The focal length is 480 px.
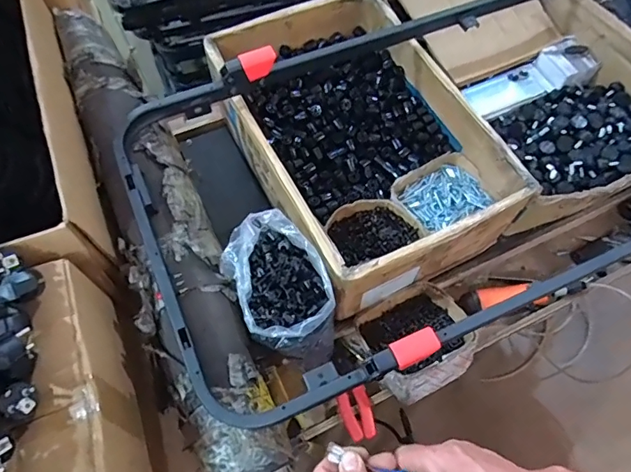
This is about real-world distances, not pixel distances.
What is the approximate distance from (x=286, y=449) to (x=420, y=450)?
0.574ft

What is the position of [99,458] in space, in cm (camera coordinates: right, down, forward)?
(-21.4, 22.1, 47.2)

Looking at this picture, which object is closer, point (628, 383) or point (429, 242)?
point (429, 242)

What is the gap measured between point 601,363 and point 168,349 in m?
1.400

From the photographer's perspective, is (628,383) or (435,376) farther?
(628,383)

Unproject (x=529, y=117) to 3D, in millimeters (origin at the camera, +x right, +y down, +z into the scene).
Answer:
(398, -222, 888)

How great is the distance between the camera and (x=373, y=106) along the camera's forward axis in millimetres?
907

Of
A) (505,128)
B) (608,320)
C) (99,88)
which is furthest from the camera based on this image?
(608,320)

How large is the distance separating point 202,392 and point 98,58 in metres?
0.607

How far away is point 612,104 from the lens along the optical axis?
2.919ft

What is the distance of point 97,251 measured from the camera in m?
0.619

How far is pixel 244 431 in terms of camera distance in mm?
536

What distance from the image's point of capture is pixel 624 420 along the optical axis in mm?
1503

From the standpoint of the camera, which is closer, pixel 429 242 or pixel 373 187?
pixel 429 242

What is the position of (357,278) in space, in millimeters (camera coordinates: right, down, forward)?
(56, 57, 637)

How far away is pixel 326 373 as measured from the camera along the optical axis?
0.539 m

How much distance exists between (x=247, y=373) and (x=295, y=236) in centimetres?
19.7

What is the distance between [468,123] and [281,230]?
377 mm

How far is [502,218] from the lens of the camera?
2.366 ft

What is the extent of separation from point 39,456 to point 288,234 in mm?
380

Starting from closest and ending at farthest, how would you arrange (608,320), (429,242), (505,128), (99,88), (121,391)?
(121,391) → (429,242) → (99,88) → (505,128) → (608,320)

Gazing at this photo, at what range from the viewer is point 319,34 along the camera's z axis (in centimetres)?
95.9

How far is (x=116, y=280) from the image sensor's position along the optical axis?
0.663m
